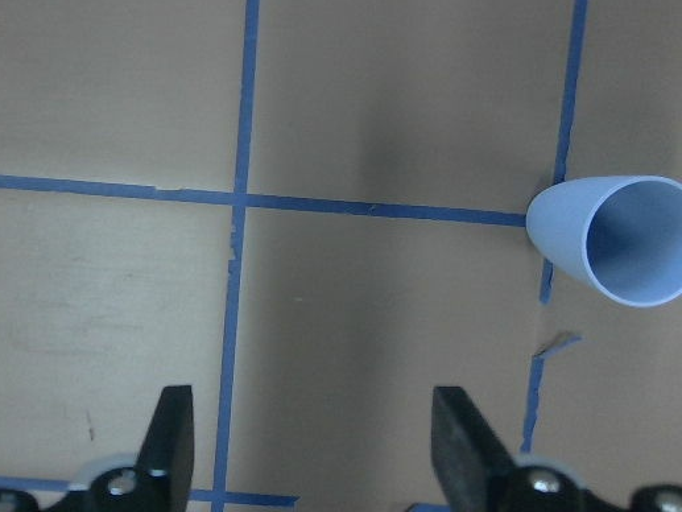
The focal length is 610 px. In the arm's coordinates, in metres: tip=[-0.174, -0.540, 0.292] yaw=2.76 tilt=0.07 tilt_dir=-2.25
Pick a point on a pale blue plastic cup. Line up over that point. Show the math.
Pale blue plastic cup: pixel (610, 228)
Spot straight below the gripper: (275, 254)
Error right in the picture ~ 0.249 m
Error up in the picture ~ 0.015 m
Picture right, in the arm's axes = (cos(yaw), sin(yaw)) = (cos(2.76), sin(2.76)) = (-0.928, 0.372)
Picture up, in the arm's axes = (-sin(yaw), cos(yaw)) = (-0.372, -0.928)
Move = error right * picture right + error up * picture up = 0.249 * (-0.928, 0.372) + 0.015 * (-0.372, -0.928) = (-0.237, 0.079) m
Target = tip + move = (-0.174, -0.540) + (-0.237, 0.079) = (-0.411, -0.461) m
Length of the move = sqrt((-0.237)**2 + 0.079**2) = 0.250 m
Lined up before moving (within 0.02 m)? 0.250 >= 0.02, so no
